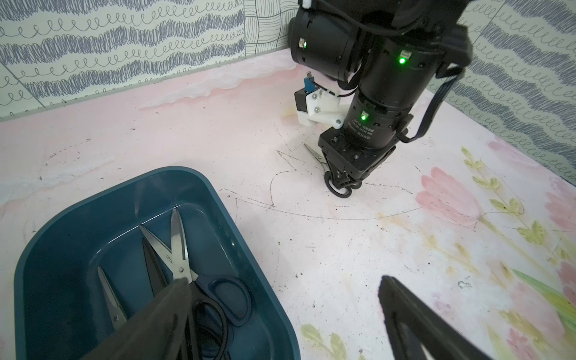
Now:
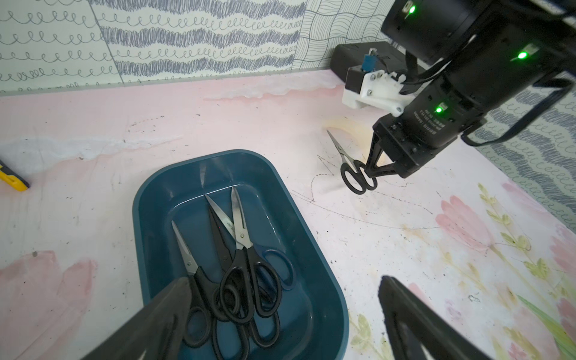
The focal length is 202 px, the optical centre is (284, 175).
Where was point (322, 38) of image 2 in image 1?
[273, 13]
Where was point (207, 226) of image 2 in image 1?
[143, 263]
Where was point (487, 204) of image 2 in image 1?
[473, 170]
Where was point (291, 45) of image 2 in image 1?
[237, 28]
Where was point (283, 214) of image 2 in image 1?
[228, 235]
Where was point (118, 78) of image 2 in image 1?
[36, 103]
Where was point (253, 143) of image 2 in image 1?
[200, 150]
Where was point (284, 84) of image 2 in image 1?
[235, 75]
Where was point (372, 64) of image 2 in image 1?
moved
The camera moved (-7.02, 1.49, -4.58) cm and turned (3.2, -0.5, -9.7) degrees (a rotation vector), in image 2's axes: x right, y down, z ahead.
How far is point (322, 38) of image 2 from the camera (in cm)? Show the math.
In image 1: (273, 13)
Lens distortion: small, but non-square pixels can throw off triangulation
Estimated depth ≈ 56.9 cm
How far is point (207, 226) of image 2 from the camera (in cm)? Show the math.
In image 1: (143, 263)
Lens distortion: small
Without the rotation = (143, 263) rotated by (-3.2, 0.5, 9.7) degrees = (128, 250)
Disparity in x = 128 - 207 = -79 px
Pixels from centre = 128 - 284 = -156 px
Depth = (focal length × move right - pixels from centre × move ahead) / disparity = (202 × (-7.02) - (-156) × (-4.58)) / (-79) = (-1418.04 - 714.48) / (-79) = -2132.52 / (-79) = 27.0 cm
